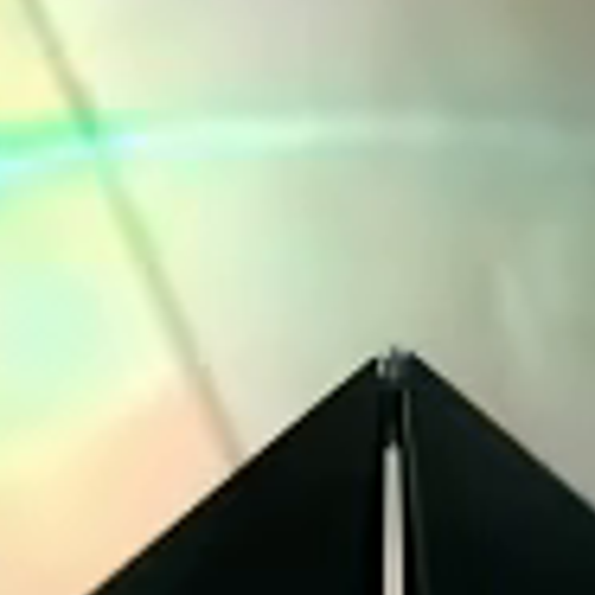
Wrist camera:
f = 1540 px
In this image, the depth of point (419, 124) is roughly 0.518 metres.
Measured from the camera, point (566, 214) is 0.548 metres away.
The image puts point (92, 540) at a depth of 0.457 metres.
In the real scene, point (508, 182) and point (566, 214) are separated by 0.028 metres, point to point.
Straight-line distance, point (92, 540) to point (419, 124): 0.175 metres.
